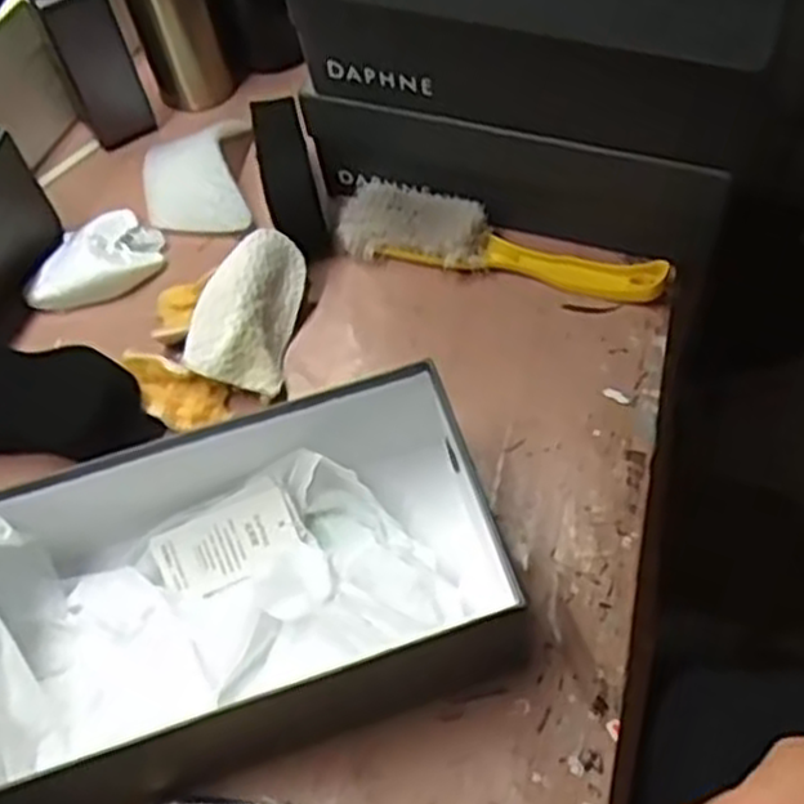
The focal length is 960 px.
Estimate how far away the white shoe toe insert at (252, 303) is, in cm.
63.5
